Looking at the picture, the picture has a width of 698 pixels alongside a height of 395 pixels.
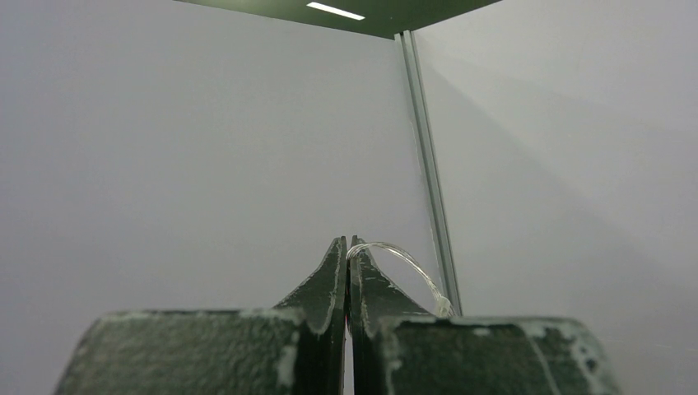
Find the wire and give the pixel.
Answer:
(409, 257)

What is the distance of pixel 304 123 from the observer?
0.539 m

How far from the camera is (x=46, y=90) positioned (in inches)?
13.06

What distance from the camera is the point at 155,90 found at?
39.9cm

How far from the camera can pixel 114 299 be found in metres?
0.353

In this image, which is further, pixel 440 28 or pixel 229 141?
pixel 440 28

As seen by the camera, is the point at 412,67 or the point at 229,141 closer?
the point at 229,141

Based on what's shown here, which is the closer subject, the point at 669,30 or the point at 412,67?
the point at 669,30

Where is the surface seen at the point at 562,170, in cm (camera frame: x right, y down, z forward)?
(39.6, -5.4, 67.7)

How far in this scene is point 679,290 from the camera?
0.641 m

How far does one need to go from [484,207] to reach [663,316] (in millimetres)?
378

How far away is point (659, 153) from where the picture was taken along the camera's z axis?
596mm

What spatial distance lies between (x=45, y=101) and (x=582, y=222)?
32.45 inches

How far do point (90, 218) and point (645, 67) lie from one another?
79.9cm

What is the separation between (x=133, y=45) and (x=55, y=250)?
0.745 feet

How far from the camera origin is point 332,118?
1.912 ft

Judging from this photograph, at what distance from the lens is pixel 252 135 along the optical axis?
476 mm

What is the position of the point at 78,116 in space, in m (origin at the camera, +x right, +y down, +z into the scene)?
(-0.272, -0.082, 0.348)
